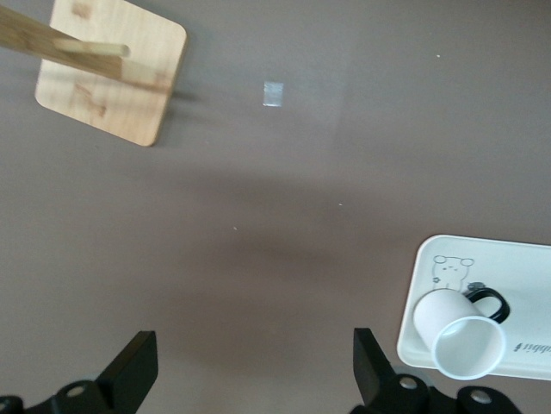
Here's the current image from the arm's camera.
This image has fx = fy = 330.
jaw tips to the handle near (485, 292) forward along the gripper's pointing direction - 303 millimetres
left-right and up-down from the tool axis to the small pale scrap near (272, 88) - 2 millimetres right, then 196 millimetres up
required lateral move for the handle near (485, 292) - right
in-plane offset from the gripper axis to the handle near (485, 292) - 306 millimetres right, then 82 millimetres down
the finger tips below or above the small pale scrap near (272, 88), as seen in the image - below
